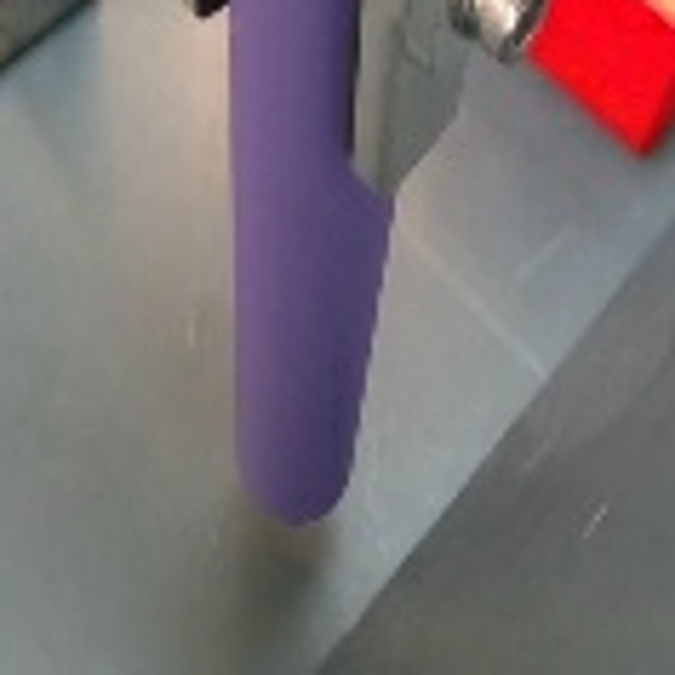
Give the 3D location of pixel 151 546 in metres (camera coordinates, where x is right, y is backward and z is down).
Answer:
(-0.055, -0.264, 0.046)

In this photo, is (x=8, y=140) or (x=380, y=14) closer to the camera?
(x=380, y=14)

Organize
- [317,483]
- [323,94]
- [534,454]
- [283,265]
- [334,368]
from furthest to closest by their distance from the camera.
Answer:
1. [534,454]
2. [317,483]
3. [334,368]
4. [283,265]
5. [323,94]

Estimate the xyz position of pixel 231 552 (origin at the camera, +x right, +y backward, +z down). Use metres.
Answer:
(-0.031, -0.266, 0.047)

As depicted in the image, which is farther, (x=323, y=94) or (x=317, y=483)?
(x=317, y=483)

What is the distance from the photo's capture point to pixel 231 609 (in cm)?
26.0

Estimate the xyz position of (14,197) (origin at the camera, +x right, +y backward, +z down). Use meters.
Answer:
(-0.116, -0.310, -0.037)

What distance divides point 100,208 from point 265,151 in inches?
6.95

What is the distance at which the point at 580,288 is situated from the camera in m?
0.313

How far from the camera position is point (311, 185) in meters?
0.153

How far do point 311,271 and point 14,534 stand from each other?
0.460ft

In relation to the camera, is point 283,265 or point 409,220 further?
point 409,220

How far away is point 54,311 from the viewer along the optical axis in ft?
0.960

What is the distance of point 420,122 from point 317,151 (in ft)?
0.066

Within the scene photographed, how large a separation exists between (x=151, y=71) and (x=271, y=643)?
0.172 m

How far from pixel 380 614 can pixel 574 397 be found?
0.076 meters

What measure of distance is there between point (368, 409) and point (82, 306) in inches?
3.87

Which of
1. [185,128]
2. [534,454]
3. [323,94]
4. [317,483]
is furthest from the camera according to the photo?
[185,128]

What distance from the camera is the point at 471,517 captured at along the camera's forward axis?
256 mm

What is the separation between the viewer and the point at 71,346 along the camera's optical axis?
0.288m

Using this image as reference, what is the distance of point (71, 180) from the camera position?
31.5 cm

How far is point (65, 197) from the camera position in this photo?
31.1cm

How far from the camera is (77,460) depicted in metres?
0.273
